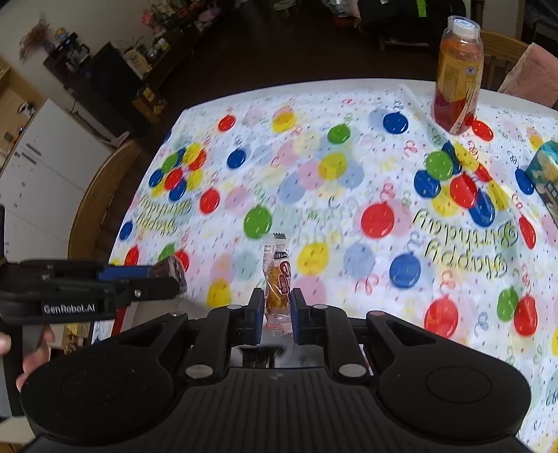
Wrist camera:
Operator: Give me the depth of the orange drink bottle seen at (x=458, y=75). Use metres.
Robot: Around 0.228 m.
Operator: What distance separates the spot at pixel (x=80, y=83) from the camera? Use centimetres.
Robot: It's about 140.4 cm away.
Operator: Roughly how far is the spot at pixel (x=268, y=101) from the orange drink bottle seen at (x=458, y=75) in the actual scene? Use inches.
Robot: Roughly 14.1 in in a straight line.
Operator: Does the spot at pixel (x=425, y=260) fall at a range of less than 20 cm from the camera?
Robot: No
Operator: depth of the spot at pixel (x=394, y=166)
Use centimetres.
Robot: The camera is 33.5 cm from the spot at pixel (x=394, y=166).
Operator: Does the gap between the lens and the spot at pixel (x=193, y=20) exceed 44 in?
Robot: Yes
